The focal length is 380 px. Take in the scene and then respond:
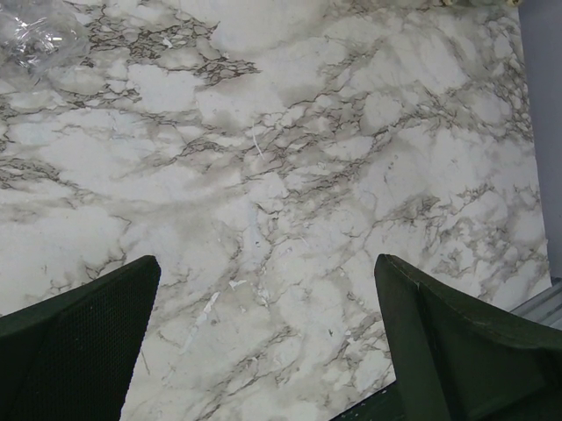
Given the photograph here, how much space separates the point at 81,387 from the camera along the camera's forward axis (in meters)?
0.091

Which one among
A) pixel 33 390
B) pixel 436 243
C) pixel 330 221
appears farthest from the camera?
pixel 436 243

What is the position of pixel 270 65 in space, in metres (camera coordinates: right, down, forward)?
(-0.011, -0.148, 0.389)

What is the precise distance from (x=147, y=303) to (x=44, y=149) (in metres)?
0.207

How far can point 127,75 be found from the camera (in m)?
0.315

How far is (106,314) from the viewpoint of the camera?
0.105 metres

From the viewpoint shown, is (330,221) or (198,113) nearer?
(198,113)

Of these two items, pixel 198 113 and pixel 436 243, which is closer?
pixel 198 113

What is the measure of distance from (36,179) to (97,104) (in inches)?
2.90

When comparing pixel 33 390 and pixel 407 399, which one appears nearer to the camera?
pixel 33 390

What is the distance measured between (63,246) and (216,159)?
0.475 ft

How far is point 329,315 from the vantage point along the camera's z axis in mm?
417

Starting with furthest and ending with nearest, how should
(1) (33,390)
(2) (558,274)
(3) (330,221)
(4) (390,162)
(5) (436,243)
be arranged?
(2) (558,274), (5) (436,243), (4) (390,162), (3) (330,221), (1) (33,390)

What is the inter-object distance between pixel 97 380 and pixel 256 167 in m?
0.291

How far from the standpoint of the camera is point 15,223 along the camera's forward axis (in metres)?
0.270

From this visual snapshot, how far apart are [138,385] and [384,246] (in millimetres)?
306

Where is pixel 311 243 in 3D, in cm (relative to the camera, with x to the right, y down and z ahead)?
(3.3, 3.5, 40.7)

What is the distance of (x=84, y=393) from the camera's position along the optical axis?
93mm

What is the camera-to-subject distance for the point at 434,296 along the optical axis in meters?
0.097

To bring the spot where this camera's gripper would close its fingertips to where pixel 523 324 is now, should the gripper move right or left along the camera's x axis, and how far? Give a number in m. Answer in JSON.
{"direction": "right", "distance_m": 0.059}

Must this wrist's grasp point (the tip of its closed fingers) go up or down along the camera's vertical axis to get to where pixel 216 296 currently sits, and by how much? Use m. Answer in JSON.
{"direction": "down", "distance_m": 0.058}

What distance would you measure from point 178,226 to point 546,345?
30.2 cm

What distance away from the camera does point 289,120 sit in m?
0.399

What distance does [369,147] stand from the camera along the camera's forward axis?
0.459 metres

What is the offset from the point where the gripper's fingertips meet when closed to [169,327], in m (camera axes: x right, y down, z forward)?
(-0.090, 0.080, 0.175)

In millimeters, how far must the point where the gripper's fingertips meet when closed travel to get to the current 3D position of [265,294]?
235

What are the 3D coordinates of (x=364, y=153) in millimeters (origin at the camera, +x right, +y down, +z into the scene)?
(100, -69, 455)
